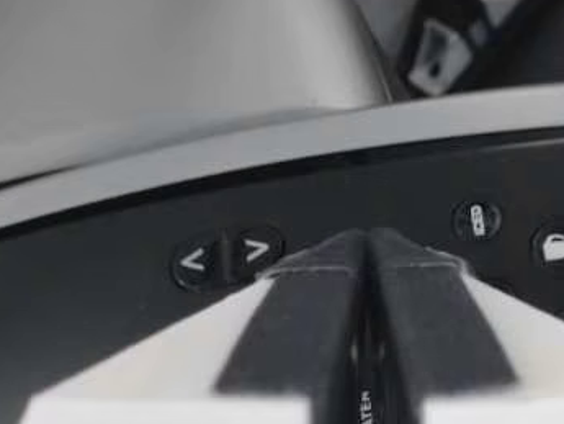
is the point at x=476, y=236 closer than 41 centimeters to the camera yes
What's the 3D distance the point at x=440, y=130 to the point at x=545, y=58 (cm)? 34.1 centimeters
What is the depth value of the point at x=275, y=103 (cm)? 21.9 centimeters
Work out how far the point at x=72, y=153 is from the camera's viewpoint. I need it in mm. 220 millimeters
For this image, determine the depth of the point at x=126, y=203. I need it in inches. 8.1 inches
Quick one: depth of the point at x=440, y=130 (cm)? 19.2 centimeters
